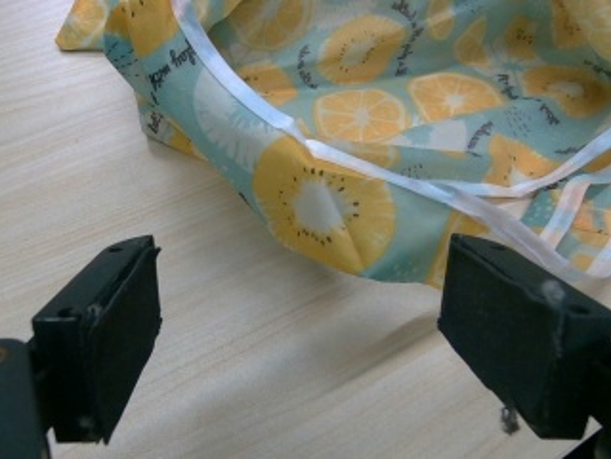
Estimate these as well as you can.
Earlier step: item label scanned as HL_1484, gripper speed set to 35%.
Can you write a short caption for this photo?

A gripper's two black jaws reach toward a fruit-print fabric item on a pale wood-grain surface.

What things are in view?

Fruit-print fabric item with white trim, black gripper jaws, wood-grain surface

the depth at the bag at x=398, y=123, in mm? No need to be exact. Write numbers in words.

Two hundred fifteen millimetres.

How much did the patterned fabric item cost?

Can't tell from the photo.

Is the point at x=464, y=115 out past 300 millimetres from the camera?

No.

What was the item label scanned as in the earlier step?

HL_1484

